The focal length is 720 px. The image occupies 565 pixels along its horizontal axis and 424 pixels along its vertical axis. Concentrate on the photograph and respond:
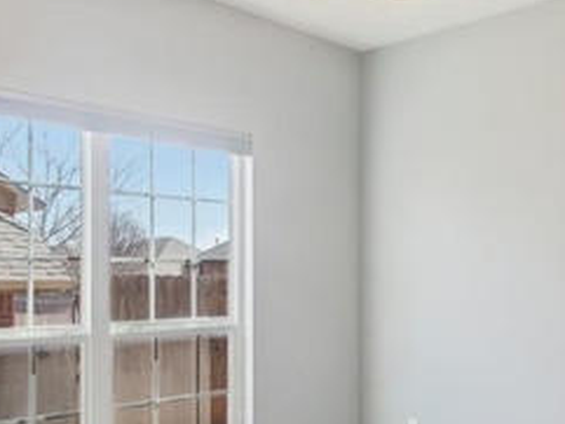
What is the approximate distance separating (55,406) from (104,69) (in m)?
1.51

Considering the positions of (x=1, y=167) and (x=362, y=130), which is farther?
(x=362, y=130)

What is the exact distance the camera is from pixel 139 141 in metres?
3.67

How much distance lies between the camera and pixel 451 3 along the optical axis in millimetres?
3633

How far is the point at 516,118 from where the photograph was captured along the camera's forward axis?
3.61m

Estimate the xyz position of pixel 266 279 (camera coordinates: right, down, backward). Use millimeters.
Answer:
(-69, 378, -3988)

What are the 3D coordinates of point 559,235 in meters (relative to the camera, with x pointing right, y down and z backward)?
(1.36, 0.11, -3.37)

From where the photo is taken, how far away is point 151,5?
364cm

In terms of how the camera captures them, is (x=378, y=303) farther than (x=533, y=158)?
Yes

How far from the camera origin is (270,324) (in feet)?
13.1

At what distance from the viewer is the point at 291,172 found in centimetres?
414

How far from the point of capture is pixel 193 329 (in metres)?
3.81

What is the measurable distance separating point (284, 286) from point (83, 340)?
1.11m

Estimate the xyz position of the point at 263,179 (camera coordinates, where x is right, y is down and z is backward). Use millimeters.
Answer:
(-76, -167, -4021)

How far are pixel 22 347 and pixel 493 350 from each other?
7.28 feet

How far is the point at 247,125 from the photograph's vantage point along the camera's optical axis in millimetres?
3958

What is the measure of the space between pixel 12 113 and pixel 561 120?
2.44m

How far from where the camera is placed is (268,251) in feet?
13.2

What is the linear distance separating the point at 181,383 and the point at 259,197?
1.05 metres

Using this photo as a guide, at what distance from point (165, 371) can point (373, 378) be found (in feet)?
4.19
